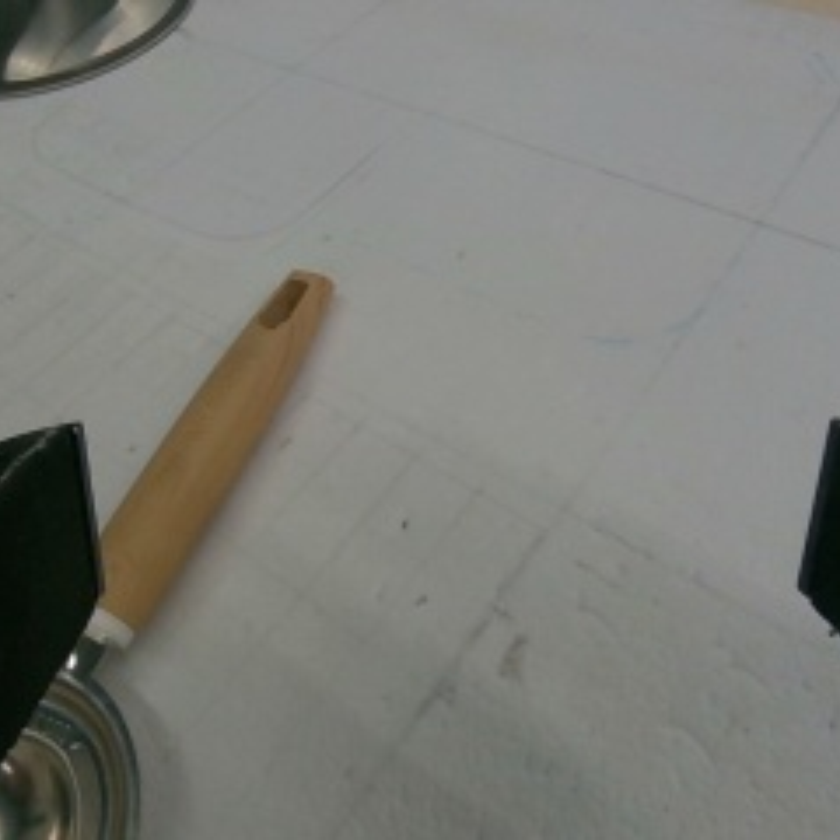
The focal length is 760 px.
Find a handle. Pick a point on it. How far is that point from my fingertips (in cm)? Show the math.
Where the fingertips would meet: at (426, 463), depth ≈ 11.2 cm
Handle: at (211, 435), depth ≈ 19.2 cm
Ahead = object depth - fingertip depth = 19.2 - 11.2 = 8.0 cm
Right of the fingertips ≈ -4.8 cm
Down from the fingertips ≈ -0.2 cm
Distance = sqrt(ahead^2 + right^2 + down^2) = sqrt(8.0^2 + (-4.8)^2 + (-0.2)^2) = 9.3 cm
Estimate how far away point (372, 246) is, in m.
0.247
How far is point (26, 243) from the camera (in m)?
0.273
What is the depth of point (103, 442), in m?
0.213
